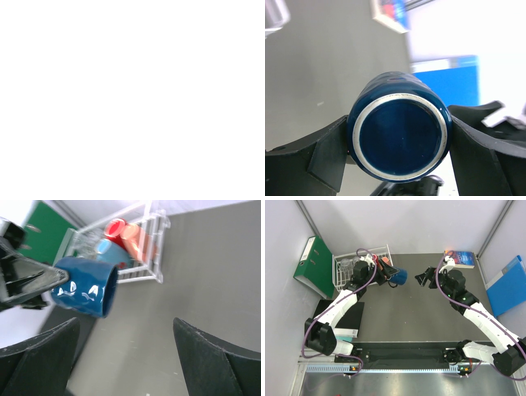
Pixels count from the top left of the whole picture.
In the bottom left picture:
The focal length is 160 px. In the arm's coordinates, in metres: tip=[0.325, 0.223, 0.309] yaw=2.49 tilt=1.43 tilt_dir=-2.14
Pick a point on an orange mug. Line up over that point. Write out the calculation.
Orange mug: at (136, 237)
Going straight down, the gripper lands at: (195, 363)
Gap right in the picture ≈ -0.057 m
Gap up in the picture ≈ 0.302 m
Picture right, in the arm's axes = (cos(yaw), sin(yaw)) = (cos(2.49), sin(2.49)) = (-0.795, 0.606)
Picture up, in the arm's axes = (-sin(yaw), cos(yaw)) = (-0.606, -0.795)
Move = gap right · picture right + gap up · picture up = -0.057 · (-0.795, 0.606) + 0.302 · (-0.606, -0.795) = (-0.138, -0.275) m
Goal = tip + move = (0.325, 0.223) + (-0.138, -0.275) = (0.187, -0.052) m
Length of the move = √((-0.138)² + (-0.275)²) = 0.308 m
Already lined up (within 0.02 m)? 0.308 ≥ 0.02, so no
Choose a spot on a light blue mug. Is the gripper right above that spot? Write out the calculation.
Light blue mug: at (112, 251)
Going straight down, the gripper lands at: (195, 363)
Gap right in the picture ≈ -0.147 m
Gap up in the picture ≈ 0.309 m
Picture right, in the arm's axes = (cos(yaw), sin(yaw)) = (cos(2.49), sin(2.49)) = (-0.795, 0.606)
Picture up, in the arm's axes = (-sin(yaw), cos(yaw)) = (-0.606, -0.795)
Move = gap right · picture right + gap up · picture up = -0.147 · (-0.795, 0.606) + 0.309 · (-0.606, -0.795) = (-0.070, -0.335) m
Goal = tip + move = (0.325, 0.223) + (-0.070, -0.335) = (0.255, -0.112) m
Length of the move = √((-0.070)² + (-0.335)²) = 0.342 m
Lined up (within 0.02 m)? 0.342 ≥ 0.02, so no
